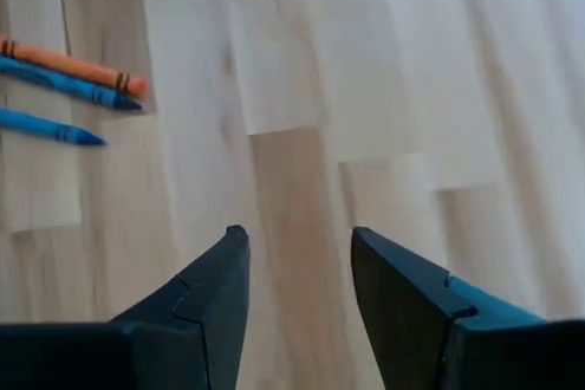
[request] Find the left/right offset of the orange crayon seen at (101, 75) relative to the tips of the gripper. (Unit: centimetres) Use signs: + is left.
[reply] +9.6
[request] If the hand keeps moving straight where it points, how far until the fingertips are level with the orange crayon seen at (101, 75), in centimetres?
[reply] 10.4
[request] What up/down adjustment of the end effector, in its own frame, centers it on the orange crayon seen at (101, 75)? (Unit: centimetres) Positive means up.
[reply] +3.6
